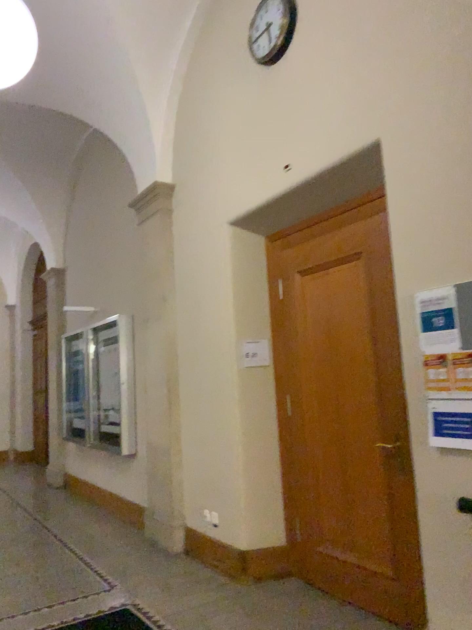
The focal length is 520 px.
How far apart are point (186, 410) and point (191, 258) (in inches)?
52.2

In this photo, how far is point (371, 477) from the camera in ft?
10.4

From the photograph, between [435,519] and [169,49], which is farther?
[169,49]

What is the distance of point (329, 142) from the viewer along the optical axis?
123 inches

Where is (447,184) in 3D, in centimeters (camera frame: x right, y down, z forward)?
(98, -57, 242)

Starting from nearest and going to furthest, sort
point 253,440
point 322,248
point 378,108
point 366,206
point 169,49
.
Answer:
point 378,108 → point 366,206 → point 322,248 → point 253,440 → point 169,49

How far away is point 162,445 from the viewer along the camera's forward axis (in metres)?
4.80

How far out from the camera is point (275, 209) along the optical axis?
374 centimetres

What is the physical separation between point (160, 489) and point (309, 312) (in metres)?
2.28

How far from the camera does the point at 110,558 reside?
4305mm

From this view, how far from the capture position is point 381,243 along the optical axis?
10.4 feet

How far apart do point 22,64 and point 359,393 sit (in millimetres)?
2631

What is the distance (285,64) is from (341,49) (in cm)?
56

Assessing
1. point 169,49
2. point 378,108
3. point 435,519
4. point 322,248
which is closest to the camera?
point 435,519

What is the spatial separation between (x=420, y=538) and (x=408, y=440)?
0.48 metres

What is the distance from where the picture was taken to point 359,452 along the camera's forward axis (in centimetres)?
328

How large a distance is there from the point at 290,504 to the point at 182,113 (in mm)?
3478

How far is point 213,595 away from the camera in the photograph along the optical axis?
3508 millimetres

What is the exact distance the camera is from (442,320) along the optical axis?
240cm

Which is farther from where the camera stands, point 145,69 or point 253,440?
point 145,69

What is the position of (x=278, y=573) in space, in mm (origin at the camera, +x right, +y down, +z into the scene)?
(309, 1909, 3777)

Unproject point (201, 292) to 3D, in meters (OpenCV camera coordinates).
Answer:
(-0.28, -0.13, 4.41)

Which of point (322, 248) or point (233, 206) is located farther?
point (233, 206)
